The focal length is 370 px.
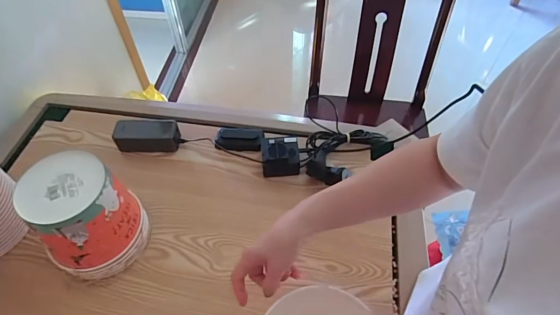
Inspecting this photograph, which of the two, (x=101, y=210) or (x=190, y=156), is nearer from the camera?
(x=101, y=210)

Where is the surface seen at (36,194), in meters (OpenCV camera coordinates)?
(-0.361, 0.055, 0.550)

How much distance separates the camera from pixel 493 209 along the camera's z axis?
0.34 meters

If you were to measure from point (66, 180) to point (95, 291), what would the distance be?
0.20 meters

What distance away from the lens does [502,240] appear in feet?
0.95

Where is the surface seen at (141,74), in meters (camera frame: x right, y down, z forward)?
(-0.625, -0.372, 1.679)

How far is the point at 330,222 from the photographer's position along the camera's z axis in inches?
18.62

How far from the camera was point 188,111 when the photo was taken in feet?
2.94

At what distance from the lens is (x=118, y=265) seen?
25.14 inches

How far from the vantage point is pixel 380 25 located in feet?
4.01

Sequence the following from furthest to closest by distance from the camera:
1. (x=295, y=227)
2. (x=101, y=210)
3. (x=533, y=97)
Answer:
(x=101, y=210), (x=295, y=227), (x=533, y=97)

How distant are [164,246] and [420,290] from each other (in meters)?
0.45

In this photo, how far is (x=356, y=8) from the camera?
2662mm

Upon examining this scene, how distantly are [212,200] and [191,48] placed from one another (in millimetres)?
1794

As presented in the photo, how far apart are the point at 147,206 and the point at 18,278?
0.24m

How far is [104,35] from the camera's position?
1.52 metres

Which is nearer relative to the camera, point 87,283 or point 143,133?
point 87,283

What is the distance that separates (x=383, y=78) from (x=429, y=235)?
59.0cm

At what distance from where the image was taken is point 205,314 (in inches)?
23.97

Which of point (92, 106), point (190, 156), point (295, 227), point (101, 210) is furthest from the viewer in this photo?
point (92, 106)

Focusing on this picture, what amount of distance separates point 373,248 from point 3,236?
66.3 cm

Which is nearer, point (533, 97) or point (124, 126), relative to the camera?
point (533, 97)

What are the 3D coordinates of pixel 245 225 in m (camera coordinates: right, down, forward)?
(-0.067, 0.130, 0.711)
